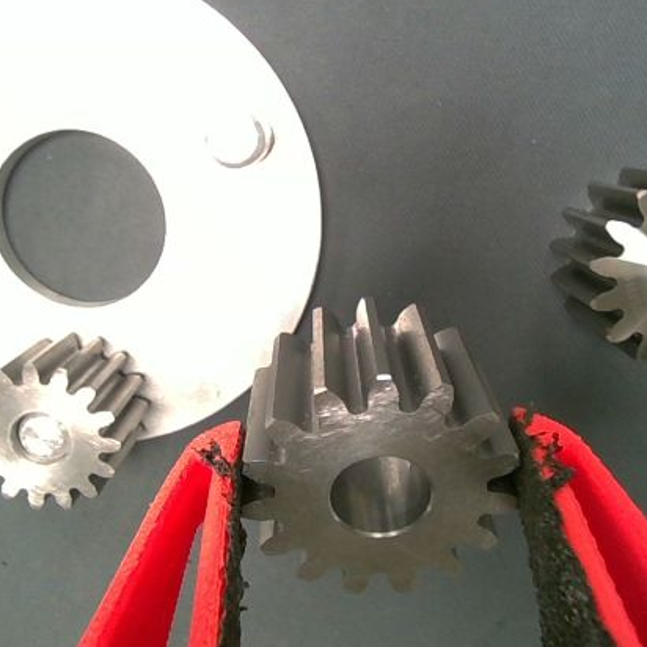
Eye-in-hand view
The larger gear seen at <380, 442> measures 1.5 inches across.
